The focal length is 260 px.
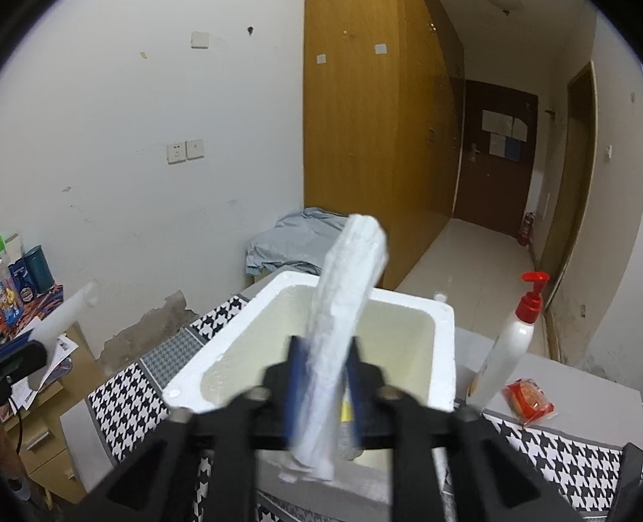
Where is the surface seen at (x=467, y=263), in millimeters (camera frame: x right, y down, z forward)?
(1406, 3, 2232)

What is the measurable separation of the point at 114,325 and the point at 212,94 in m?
1.084

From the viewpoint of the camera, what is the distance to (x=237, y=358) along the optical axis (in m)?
0.183

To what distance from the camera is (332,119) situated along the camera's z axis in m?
1.298

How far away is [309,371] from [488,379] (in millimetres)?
259

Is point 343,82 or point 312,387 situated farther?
point 343,82

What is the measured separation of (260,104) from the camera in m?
1.128

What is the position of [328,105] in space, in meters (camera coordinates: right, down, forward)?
(0.037, -0.873, 1.274)

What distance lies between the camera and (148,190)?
83.8cm

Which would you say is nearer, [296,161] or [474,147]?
[296,161]

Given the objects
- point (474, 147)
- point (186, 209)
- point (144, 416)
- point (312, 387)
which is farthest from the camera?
point (474, 147)

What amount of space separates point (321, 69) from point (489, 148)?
273.0cm

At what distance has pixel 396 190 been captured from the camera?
1.322 m

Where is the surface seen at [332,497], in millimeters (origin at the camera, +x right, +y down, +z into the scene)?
(6, 131, 99)

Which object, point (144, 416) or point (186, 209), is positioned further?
point (186, 209)

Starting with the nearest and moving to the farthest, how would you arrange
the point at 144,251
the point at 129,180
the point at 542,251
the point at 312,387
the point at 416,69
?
1. the point at 312,387
2. the point at 129,180
3. the point at 144,251
4. the point at 416,69
5. the point at 542,251

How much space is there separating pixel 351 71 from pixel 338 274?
1420 mm

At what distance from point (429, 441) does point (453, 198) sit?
3.725m

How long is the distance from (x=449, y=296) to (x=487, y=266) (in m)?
0.815

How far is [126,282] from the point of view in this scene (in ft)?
2.783

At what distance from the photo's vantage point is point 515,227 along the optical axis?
9.383 ft

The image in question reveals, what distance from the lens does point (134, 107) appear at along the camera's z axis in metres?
0.657

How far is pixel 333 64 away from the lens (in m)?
1.135
